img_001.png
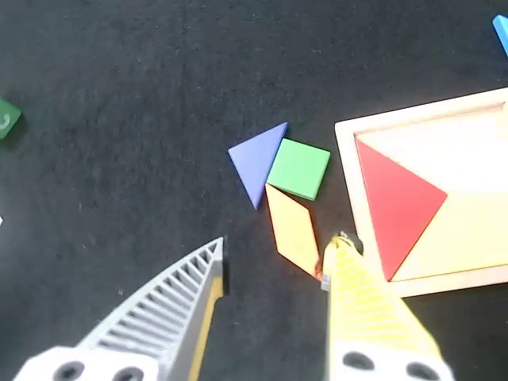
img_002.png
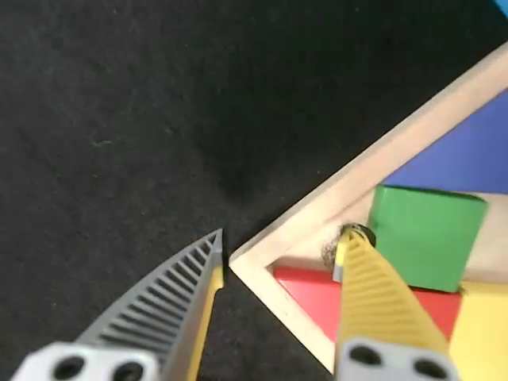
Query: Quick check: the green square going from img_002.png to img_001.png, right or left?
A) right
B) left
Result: B)
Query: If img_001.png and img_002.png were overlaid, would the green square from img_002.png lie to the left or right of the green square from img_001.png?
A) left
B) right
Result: B)
